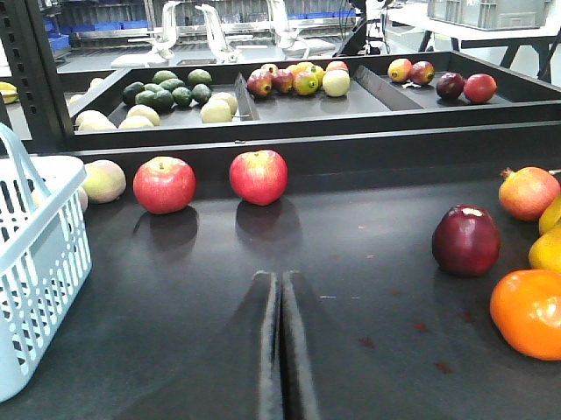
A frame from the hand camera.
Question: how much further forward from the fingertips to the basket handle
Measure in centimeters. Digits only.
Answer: 29.3

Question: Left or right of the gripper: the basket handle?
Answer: left

